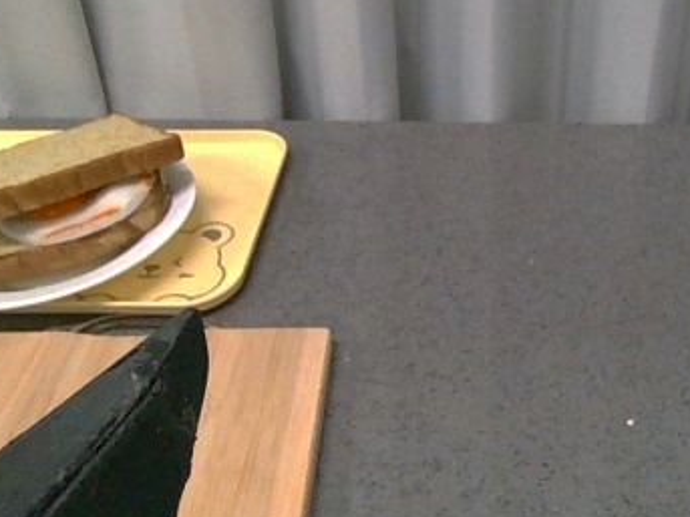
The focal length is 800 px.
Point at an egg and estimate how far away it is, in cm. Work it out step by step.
Position in the image: (79, 216)
Endpoints: (13, 238), (147, 194)
Size in the image = √((147 - 13)² + (238 - 194)²) = 141 px
Real size ≈ 8.5 cm
Distance from the camera = focal length × real size / size in the image = 800 × 8.5 / 141 = 48.2 cm
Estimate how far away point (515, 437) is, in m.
0.434
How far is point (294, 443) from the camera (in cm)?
40.7
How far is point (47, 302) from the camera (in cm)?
52.7
